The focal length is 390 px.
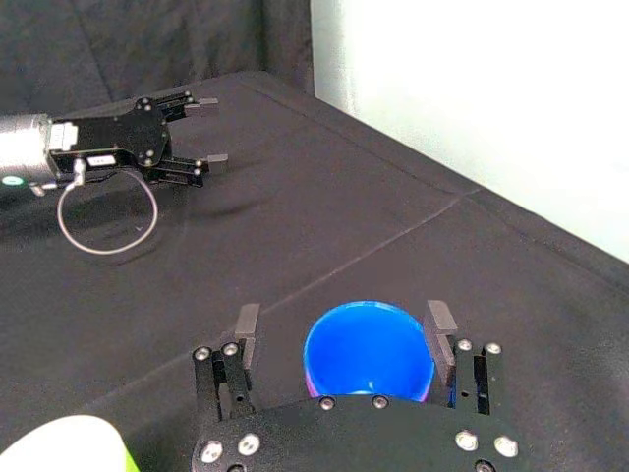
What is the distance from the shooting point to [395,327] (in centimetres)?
22.9

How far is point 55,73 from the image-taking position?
64.2 cm

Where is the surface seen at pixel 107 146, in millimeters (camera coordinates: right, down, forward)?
(-185, -85, 337)

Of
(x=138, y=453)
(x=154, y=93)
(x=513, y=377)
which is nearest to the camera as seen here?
(x=138, y=453)

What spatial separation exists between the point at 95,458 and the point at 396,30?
0.90 meters

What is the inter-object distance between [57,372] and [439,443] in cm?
30.2

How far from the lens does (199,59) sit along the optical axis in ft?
2.47

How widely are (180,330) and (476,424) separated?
261 mm

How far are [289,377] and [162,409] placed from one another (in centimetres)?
9.1

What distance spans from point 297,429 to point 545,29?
0.69 metres

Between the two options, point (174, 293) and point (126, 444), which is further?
point (174, 293)

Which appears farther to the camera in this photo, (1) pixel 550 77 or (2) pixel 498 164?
(2) pixel 498 164

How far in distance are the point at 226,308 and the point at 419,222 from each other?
0.22 meters

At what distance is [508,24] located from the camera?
62.0 cm

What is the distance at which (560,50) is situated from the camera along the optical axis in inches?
22.41

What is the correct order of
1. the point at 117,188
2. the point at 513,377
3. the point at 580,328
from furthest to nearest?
the point at 117,188, the point at 580,328, the point at 513,377

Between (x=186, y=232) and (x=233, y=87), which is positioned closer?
(x=186, y=232)

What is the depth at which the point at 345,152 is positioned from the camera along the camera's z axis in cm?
53.2

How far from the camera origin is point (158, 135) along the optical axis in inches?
13.83

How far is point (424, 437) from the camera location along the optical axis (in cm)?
11.5

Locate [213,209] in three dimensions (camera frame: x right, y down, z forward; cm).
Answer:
(-12.1, -3.7, 44.6)

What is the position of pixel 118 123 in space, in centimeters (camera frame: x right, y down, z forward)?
(-18.3, -10.9, 35.2)

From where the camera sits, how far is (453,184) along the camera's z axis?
463 millimetres
